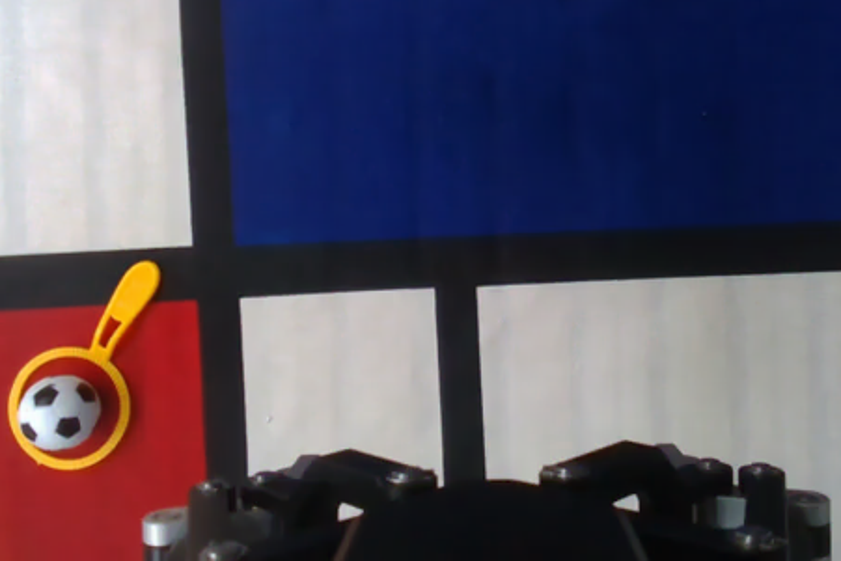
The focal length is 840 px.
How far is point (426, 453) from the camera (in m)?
0.42
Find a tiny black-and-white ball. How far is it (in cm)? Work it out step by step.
Location: (60, 401)
Opposite edges: (58, 377), (58, 450)
Size in pixels = 450 − 377 = 73 px
Physical size ≈ 3.4 cm
Depth = focal length × physical size / size in pixels = 840 × 3.4 / 73 = 39.1 cm
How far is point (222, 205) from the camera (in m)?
0.42
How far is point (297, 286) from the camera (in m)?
0.42
